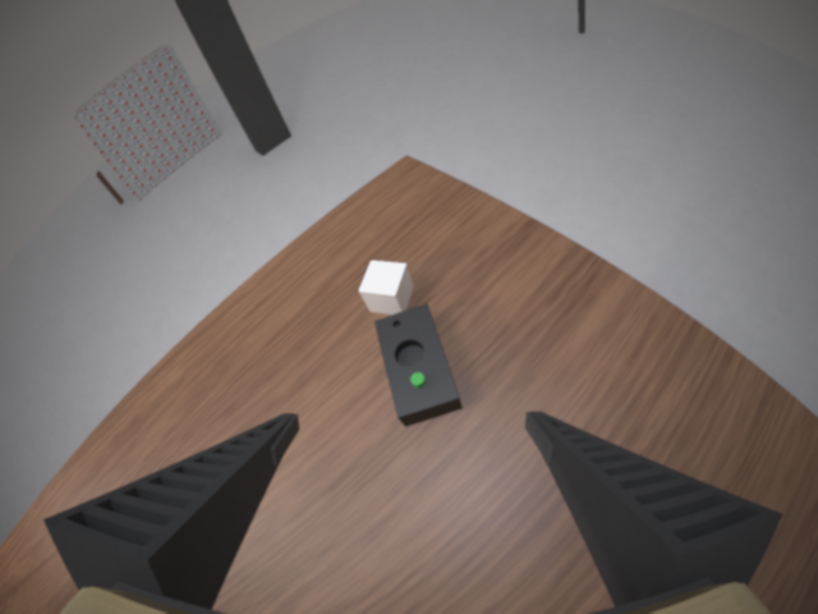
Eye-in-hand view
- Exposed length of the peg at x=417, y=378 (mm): 7 mm
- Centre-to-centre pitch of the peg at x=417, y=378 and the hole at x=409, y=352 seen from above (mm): 23 mm
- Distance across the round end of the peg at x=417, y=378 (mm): 8 mm
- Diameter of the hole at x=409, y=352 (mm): 20 mm
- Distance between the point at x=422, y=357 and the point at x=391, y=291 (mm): 53 mm
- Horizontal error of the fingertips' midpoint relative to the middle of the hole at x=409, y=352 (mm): 77 mm
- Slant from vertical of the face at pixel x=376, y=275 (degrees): 90°
